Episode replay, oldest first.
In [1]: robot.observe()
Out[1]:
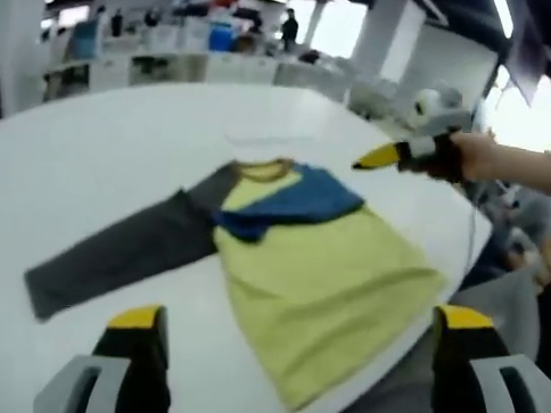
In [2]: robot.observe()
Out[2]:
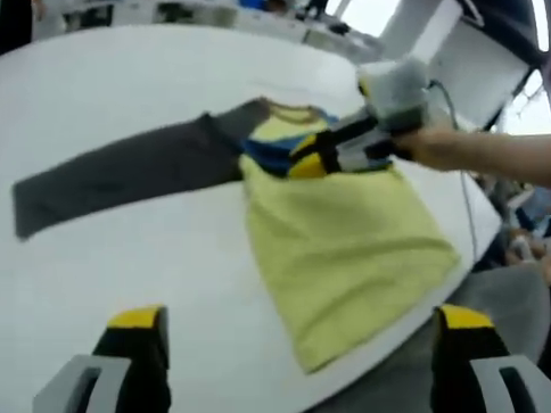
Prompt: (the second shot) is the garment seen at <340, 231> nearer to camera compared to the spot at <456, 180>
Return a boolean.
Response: true

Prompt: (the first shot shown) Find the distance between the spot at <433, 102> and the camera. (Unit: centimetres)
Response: 26.1

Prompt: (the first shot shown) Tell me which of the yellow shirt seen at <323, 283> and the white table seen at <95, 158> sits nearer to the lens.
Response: yellow shirt

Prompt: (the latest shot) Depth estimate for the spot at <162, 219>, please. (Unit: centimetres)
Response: 23.3

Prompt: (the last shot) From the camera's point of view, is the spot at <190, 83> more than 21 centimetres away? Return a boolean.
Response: true

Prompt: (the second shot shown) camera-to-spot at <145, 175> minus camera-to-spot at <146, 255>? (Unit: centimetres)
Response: 5.4

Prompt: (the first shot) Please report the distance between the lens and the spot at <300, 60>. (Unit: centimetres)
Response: 268.4

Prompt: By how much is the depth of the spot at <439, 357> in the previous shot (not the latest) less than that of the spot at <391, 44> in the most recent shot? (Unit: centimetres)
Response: 326.0

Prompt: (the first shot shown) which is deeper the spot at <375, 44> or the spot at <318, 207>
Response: spot at <375, 44>

